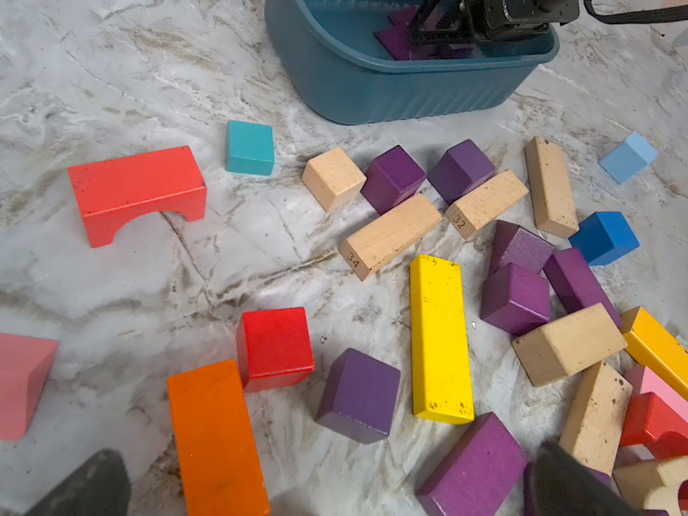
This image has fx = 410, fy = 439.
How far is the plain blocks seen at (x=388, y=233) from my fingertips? around 16.5 centimeters
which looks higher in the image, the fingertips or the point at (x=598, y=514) the fingertips
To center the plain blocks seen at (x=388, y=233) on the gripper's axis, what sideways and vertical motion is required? right 3.5 centimeters, down 2.6 centimeters
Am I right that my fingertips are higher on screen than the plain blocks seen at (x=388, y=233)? no
